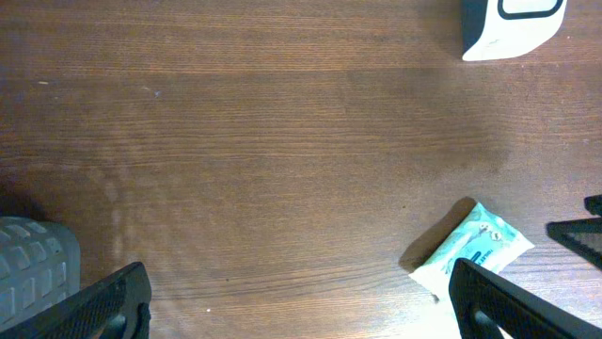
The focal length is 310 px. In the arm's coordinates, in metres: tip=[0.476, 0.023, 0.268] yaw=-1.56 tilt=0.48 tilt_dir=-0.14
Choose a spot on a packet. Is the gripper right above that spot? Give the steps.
Packet: at (485, 241)
Going straight down, the gripper lands at: (283, 201)
Error right in the picture ≈ 0.248 m
Error up in the picture ≈ -0.049 m
Picture right, in the arm's axes = (cos(yaw), sin(yaw)) = (cos(-1.56), sin(-1.56)) = (0.011, -1.000)
Picture up, in the arm's axes = (-sin(yaw), cos(yaw)) = (1.000, 0.011)
Move = error right × picture right + error up × picture up = 0.248 × (0.011, -1.000) + (-0.049) × (1.000, 0.011) = (-0.046, -0.249) m
Goal = tip + move = (0.476, 0.023) + (-0.046, -0.249) = (0.430, -0.226) m
Distance to move = √((-0.046)² + (-0.249)²) = 0.253 m
Lined up (within 0.02 m)? 0.253 ≥ 0.02, so no
